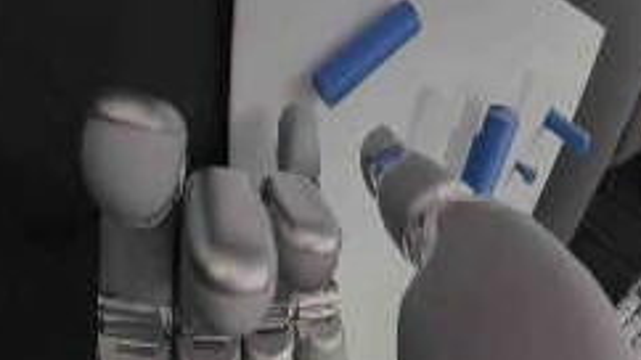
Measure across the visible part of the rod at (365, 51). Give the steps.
Real size ≈ 5.4 cm
Endpoints: (318, 93), (415, 7)
Apparent size = √((415 - 318)² + (93 - 7)²) = 130 px
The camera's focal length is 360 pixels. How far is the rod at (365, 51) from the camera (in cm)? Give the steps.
Depth = focal length × real size / apparent size = 360 × 5.4 / 130 = 15.0 cm
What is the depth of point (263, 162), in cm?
15.3
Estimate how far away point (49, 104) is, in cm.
9.3
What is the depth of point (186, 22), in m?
0.111
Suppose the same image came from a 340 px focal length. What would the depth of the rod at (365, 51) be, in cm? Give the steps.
Depth = focal length × real size / apparent size = 340 × 5.4 / 130 = 14.1 cm
